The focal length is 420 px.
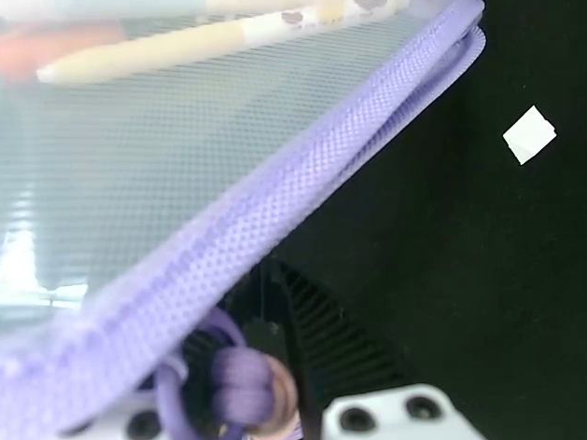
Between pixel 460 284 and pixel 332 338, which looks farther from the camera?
pixel 460 284

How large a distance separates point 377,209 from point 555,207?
0.102 m

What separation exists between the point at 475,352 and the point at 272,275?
0.203 m

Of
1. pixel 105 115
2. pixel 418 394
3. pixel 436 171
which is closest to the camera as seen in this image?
pixel 418 394

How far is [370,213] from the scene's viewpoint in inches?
9.72

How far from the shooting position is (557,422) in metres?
0.282

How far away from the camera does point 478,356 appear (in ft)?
0.883

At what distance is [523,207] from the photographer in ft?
0.809

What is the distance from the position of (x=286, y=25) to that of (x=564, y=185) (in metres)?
0.178

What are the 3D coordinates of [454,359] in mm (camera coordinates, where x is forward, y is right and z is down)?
(269, 101, 88)

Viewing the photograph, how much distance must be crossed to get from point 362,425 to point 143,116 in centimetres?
15.6

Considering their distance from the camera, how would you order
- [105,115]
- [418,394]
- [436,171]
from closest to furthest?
1. [418,394]
2. [105,115]
3. [436,171]

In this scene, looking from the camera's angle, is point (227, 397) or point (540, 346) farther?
point (540, 346)

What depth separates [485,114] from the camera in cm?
23.4

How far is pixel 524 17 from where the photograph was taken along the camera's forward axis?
0.728ft

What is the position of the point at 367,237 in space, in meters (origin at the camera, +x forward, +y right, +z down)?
(0.250, 0.043, 0.010)

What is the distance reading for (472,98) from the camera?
232 millimetres

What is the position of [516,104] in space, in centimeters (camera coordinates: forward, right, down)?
(23.3, 12.2, -6.3)

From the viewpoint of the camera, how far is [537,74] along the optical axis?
0.229 metres

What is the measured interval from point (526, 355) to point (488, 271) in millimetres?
63

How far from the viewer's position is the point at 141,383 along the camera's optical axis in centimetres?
8.4

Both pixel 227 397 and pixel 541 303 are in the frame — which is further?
pixel 541 303
